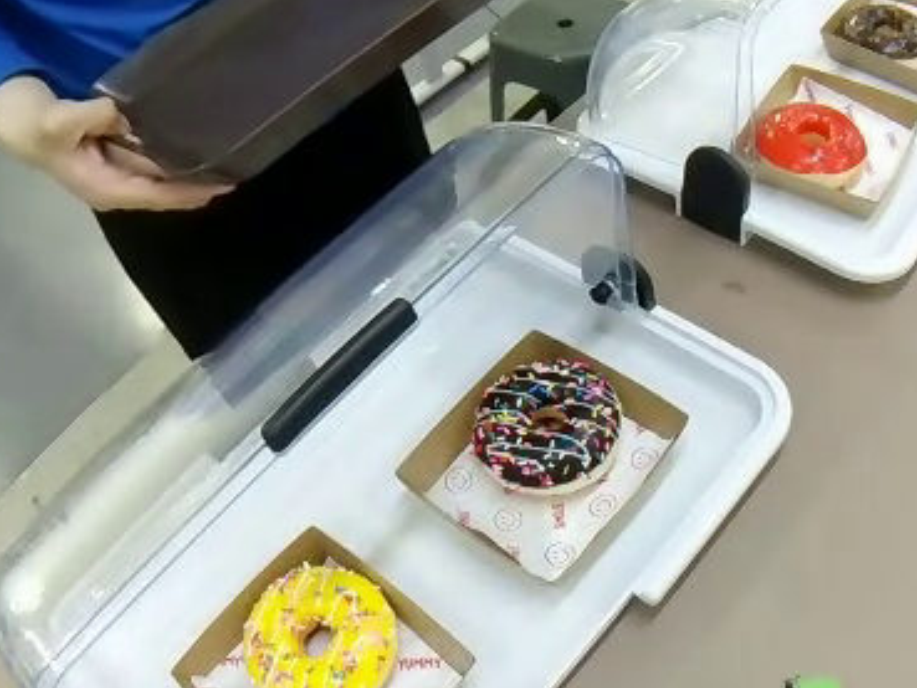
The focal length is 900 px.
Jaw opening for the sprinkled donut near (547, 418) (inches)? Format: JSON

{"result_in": 3.6}

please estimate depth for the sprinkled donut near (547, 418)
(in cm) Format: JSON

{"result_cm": 56.4}

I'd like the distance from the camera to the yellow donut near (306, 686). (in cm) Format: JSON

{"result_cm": 49.4}

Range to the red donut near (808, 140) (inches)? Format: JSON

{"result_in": 26.3}

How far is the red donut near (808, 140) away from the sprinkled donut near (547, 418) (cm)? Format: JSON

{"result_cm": 33.3}

